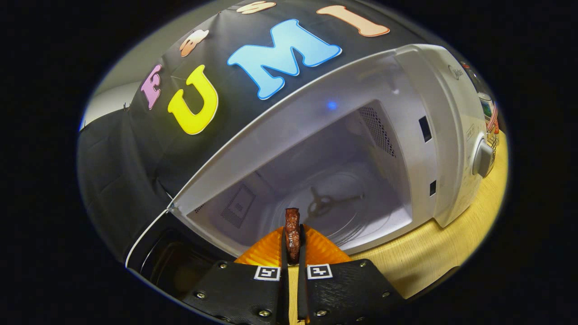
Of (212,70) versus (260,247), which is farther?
(212,70)

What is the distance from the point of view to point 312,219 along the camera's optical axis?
26.0 centimetres

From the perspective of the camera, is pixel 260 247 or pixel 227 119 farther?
pixel 227 119

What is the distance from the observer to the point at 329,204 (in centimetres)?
26.6

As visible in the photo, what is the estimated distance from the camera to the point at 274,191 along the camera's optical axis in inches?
16.19

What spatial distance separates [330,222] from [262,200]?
196 mm

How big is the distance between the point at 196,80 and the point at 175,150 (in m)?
0.409

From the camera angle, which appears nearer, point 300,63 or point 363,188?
point 363,188

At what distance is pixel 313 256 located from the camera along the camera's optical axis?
8.2 cm

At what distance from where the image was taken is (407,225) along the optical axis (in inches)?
5.25

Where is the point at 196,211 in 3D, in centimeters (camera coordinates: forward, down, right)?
(18.0, 7.5, -14.6)

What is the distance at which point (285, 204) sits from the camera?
35.3 centimetres

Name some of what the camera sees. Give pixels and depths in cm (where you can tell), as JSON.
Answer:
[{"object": "food", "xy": [292, 232], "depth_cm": 10.7}, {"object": "microwave", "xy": [420, 135]}, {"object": "turntable", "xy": [343, 207], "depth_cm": 24.0}]

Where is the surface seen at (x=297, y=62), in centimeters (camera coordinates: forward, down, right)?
(35.7, -39.4, 1.3)

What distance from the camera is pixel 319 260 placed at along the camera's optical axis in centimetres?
7.7

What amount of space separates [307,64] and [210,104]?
0.405m

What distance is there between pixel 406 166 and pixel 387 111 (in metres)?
0.059

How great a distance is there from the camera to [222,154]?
105mm
